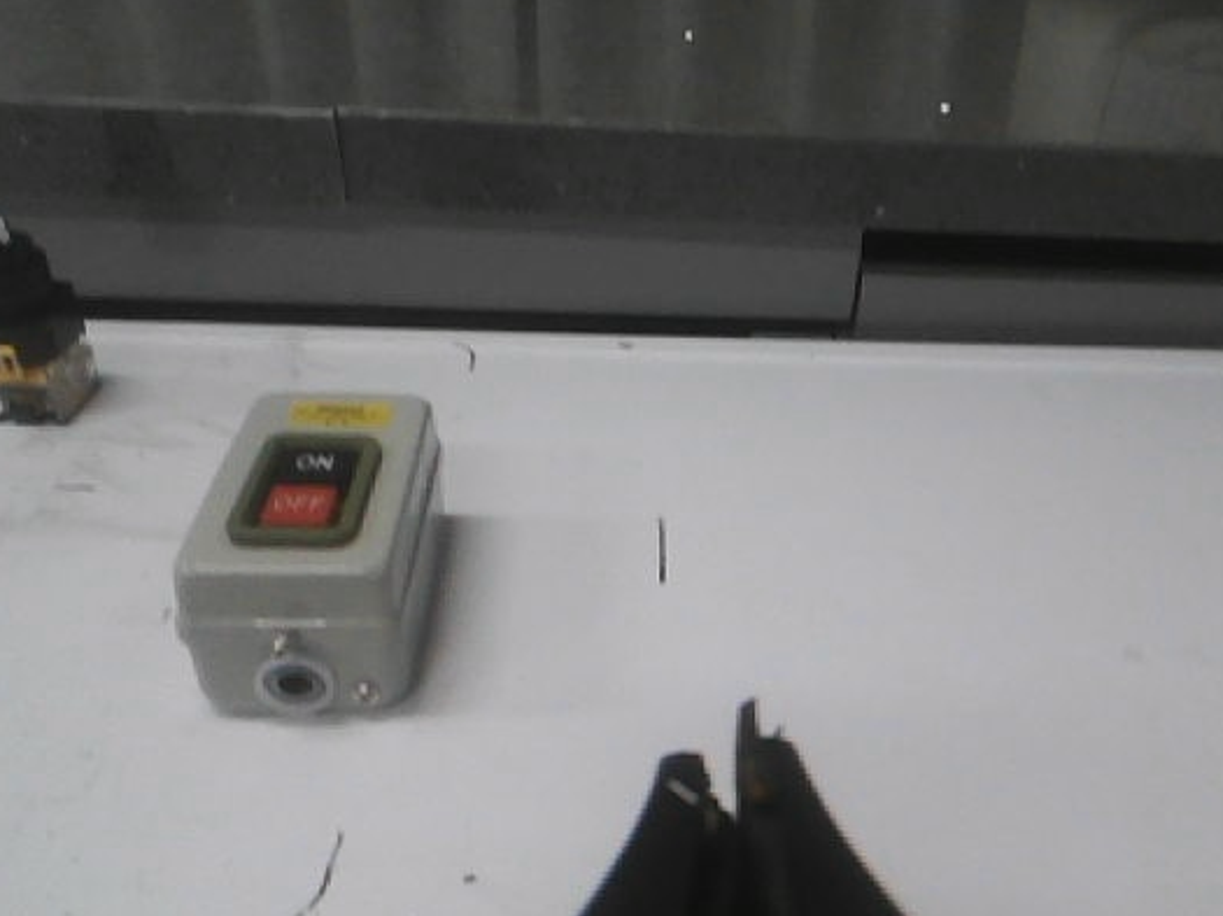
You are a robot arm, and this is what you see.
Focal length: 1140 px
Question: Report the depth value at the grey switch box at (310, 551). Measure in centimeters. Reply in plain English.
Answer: The camera sees the grey switch box at (310, 551) at a depth of 30.3 cm.

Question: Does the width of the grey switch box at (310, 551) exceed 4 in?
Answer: no

